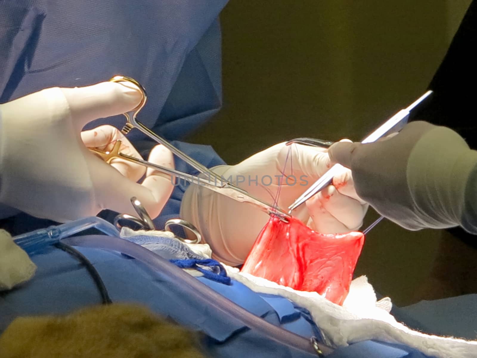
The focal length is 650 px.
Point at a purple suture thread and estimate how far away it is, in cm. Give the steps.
Location: (283, 174)
Endpoints: (274, 206), (291, 146)
Size in the image = √((291 − 274)² + (206 − 146)²) = 62 px
Real size ≈ 5.7 cm
Distance = focal length × real size ÷ size in the image = 650 × 5.7 ÷ 62 = 59.8 cm
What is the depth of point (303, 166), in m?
0.560
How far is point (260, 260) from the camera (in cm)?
55.1
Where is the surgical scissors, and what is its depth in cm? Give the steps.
Location: (212, 176)
Endpoints: (111, 80), (288, 220)
Size in the image = √((288 − 111)² + (220 − 80)²) = 226 px
Real size ≈ 18.6 cm
Distance = focal length × real size ÷ size in the image = 650 × 18.6 ÷ 226 = 53.5 cm
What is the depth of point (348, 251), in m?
0.545
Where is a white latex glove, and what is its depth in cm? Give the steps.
Location: (249, 220)
Endpoints: (181, 217), (352, 183)
Size in the image = √((352 − 181)² + (217 − 183)²) = 174 px
Real size ≈ 15.6 cm
Distance = focal length × real size ÷ size in the image = 650 × 15.6 ÷ 174 = 58.3 cm
